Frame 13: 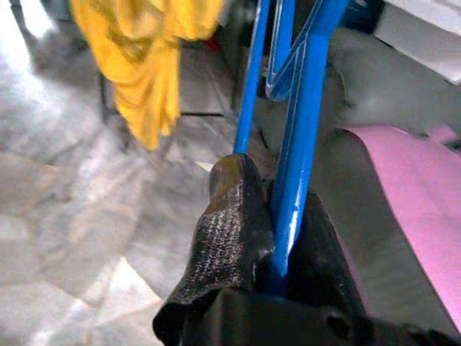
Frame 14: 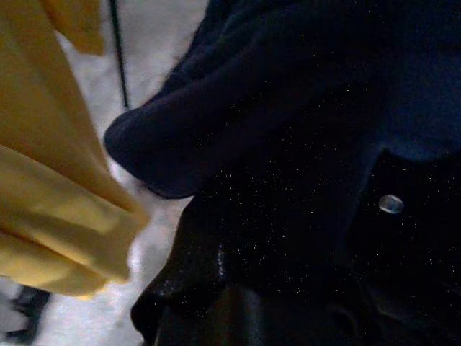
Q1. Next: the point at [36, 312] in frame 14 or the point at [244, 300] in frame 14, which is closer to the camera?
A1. point at [244, 300] in frame 14

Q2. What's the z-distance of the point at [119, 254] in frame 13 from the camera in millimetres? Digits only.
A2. 832

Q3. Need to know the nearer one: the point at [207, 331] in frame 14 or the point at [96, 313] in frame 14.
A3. point at [207, 331] in frame 14

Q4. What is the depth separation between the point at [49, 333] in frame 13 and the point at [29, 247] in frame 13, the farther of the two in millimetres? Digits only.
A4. 146

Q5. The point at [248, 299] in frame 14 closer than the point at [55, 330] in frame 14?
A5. Yes.

